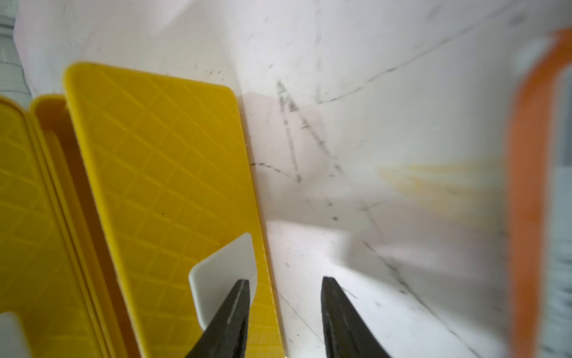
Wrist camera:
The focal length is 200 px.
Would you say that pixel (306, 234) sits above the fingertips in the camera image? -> Yes.
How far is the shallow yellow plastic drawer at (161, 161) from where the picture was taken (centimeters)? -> 8.4 cm.
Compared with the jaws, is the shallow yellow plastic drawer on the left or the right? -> Left.
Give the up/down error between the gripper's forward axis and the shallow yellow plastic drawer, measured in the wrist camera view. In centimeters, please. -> Up 5.5 cm.
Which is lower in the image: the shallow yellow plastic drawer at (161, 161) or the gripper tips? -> The gripper tips.
